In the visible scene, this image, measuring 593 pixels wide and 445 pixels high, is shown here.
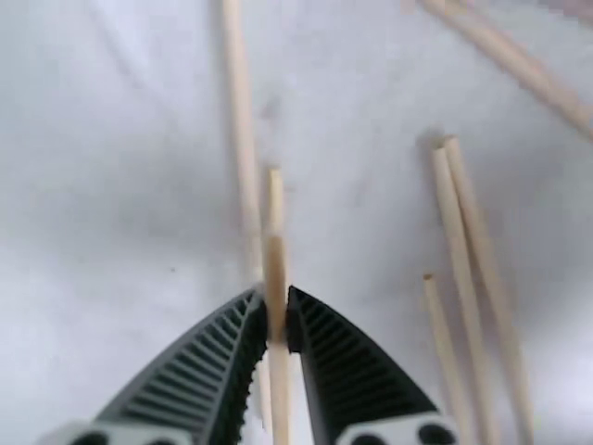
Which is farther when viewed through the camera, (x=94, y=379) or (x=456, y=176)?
(x=94, y=379)

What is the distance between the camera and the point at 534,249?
0.148 m

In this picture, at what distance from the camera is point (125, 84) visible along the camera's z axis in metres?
0.125

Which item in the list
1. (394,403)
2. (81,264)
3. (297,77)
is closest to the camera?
(394,403)

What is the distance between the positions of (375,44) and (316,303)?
76mm

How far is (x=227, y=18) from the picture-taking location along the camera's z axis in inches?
4.61

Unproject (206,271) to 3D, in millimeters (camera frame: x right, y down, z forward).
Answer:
(-33, 17, 152)

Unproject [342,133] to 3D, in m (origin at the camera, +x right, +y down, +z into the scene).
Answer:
(0.014, -0.028, 0.130)

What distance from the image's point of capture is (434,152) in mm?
132

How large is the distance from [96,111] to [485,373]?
172 mm

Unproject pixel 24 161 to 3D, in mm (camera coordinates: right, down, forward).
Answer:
(-88, -20, 136)

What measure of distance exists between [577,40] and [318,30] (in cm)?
7.4

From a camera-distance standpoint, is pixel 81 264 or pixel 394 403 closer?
pixel 394 403

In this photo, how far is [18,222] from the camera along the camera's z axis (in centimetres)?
14.4

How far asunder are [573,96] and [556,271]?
0.062 metres

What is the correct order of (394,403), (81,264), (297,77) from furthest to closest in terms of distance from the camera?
(81,264) > (297,77) > (394,403)

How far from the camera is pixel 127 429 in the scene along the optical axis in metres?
0.075

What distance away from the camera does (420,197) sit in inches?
5.47

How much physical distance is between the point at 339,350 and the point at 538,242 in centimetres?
8.9

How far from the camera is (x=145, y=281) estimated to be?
15.4cm

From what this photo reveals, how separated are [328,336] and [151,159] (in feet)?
0.258

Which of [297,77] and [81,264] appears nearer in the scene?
[297,77]

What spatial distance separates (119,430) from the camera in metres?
0.074
